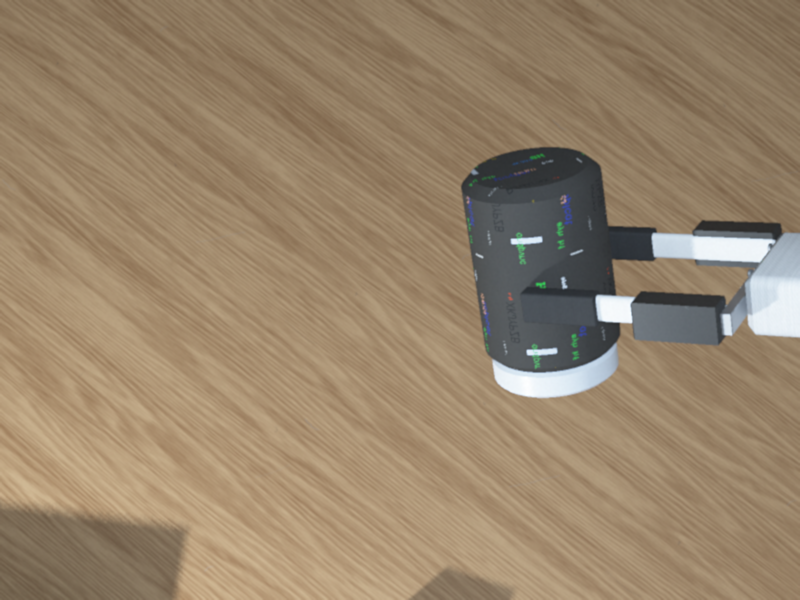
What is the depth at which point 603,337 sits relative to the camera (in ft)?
3.315

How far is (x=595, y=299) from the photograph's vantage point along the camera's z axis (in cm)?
96.3

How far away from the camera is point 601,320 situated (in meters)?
0.967

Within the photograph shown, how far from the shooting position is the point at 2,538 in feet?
4.201

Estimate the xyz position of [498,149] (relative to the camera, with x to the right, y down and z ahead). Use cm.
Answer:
(7.2, -10.9, 135.2)

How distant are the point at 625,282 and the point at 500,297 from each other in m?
0.342

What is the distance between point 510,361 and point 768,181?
406mm

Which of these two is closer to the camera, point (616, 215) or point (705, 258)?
point (705, 258)

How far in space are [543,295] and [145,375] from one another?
16.77 inches

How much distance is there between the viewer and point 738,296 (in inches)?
36.99

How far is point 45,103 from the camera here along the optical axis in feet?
4.483

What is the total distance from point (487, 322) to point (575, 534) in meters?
0.306

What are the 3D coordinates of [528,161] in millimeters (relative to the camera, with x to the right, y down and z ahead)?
(70, -75, 1010)

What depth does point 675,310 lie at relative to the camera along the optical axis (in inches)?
36.66

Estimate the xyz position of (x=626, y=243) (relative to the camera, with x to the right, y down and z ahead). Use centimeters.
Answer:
(12.6, -3.2, 103.7)

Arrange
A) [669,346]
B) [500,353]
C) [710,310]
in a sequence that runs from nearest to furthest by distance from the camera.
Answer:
1. [710,310]
2. [500,353]
3. [669,346]

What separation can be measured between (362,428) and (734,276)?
0.939 feet

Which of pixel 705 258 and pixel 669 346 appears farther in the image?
pixel 669 346

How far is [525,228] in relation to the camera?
3.197 feet

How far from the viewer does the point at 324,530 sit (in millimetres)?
1279

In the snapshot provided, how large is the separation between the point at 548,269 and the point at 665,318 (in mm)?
77

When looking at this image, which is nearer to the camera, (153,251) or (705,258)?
(705,258)

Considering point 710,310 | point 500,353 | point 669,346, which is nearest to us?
point 710,310
